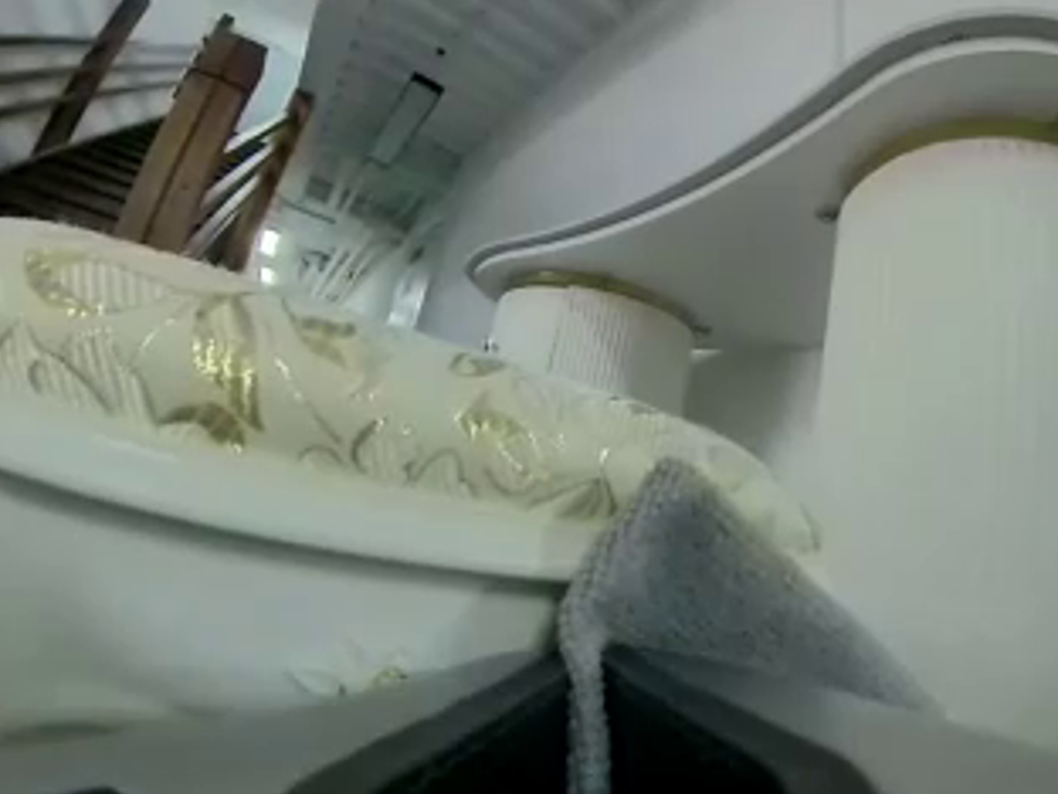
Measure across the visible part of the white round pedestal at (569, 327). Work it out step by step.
Actual size: about 36.2 cm
Endpoints: (500, 306), (691, 366)
Size in pixels = sqrt((691 - 500)^2 + (366 - 306)^2) = 200 px
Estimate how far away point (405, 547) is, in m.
0.086
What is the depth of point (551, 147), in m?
2.328
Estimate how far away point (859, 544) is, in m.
0.328
